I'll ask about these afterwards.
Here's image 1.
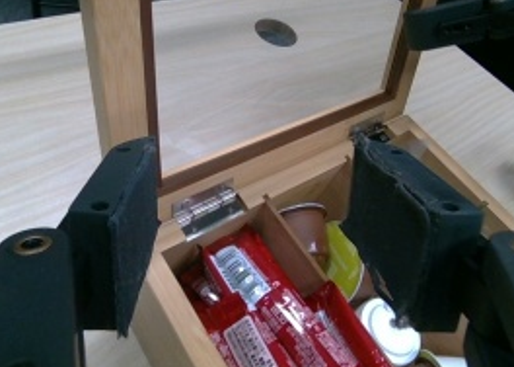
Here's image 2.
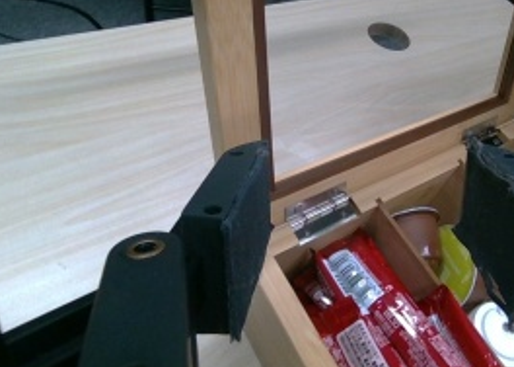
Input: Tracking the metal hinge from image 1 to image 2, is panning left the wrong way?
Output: yes
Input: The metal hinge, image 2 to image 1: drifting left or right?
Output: left
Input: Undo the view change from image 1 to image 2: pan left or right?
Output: right
